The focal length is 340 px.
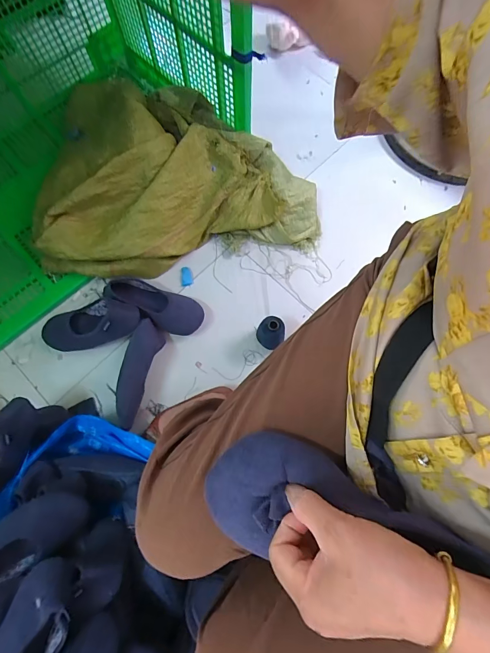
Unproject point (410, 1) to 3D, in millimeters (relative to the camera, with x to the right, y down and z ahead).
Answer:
(112, -220, 229)

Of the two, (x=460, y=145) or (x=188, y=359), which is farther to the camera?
(x=188, y=359)

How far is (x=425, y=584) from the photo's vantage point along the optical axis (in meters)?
0.199

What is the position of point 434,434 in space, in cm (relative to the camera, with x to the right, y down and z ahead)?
(14.8, 8.5, 26.5)

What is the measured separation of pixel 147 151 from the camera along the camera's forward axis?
2.563 feet

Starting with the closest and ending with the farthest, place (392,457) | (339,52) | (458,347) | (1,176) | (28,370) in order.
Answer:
(458,347) → (339,52) → (392,457) → (28,370) → (1,176)

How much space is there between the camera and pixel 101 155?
81.6 cm

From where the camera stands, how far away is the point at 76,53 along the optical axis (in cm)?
96.3

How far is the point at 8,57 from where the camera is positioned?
89.0 cm

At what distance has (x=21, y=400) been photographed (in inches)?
26.36

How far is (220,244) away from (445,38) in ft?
2.351

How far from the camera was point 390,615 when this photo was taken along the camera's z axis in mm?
198

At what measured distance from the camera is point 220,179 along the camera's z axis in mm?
883

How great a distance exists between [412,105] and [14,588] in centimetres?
79.6

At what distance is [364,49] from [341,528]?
1.127ft

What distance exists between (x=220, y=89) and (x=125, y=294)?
57.9 cm

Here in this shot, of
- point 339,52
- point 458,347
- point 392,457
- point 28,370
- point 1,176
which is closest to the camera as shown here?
point 458,347

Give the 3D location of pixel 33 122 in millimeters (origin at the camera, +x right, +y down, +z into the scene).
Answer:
(-638, -616, 1020)

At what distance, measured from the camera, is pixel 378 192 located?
0.998 metres

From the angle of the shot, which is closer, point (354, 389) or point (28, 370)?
point (354, 389)

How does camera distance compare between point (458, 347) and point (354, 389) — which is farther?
point (354, 389)

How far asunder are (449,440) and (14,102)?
1.295 meters

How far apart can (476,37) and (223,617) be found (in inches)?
18.28
